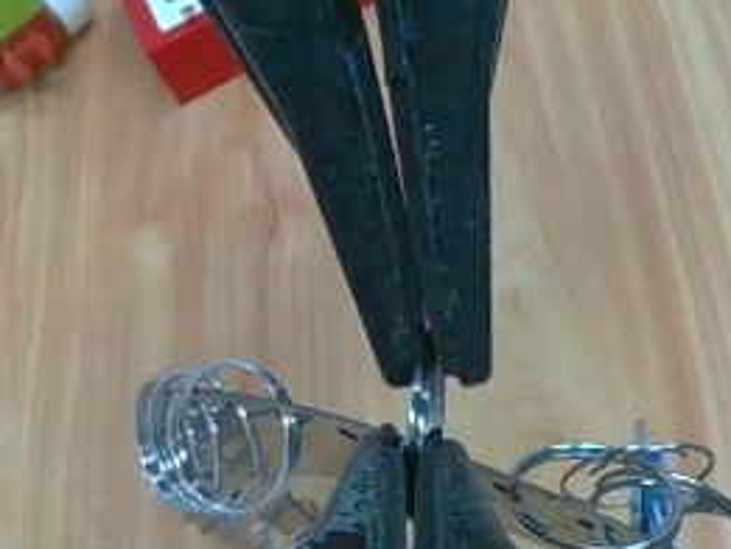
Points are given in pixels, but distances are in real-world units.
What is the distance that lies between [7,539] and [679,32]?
0.922 ft

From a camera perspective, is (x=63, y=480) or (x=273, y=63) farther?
(x=63, y=480)

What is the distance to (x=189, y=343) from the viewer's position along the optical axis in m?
0.409

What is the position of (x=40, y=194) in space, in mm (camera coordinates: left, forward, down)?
(120, 459, -29)

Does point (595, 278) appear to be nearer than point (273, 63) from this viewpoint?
No

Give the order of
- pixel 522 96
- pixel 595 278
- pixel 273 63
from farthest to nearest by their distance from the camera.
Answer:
pixel 522 96
pixel 595 278
pixel 273 63

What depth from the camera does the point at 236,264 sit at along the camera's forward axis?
42.0 centimetres

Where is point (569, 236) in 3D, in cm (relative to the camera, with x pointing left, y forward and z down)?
(-6.6, 39.0, -1.2)

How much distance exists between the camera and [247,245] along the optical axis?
0.422 meters

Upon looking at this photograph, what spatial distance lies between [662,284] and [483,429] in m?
0.072

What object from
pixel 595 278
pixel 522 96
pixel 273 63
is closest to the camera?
pixel 273 63

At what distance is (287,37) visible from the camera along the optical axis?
11.7 cm

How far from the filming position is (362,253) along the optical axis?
131 mm

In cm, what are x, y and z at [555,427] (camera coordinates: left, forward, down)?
(-5.7, 36.0, 4.6)

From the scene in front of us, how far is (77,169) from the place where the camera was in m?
0.460

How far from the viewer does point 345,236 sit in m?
0.129

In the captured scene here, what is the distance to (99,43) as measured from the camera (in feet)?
1.600

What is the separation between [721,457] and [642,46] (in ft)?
0.498

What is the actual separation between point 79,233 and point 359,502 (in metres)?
0.345

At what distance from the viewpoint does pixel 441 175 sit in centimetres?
12.6

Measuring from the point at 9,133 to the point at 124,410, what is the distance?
0.137m

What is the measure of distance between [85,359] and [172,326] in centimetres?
3.2
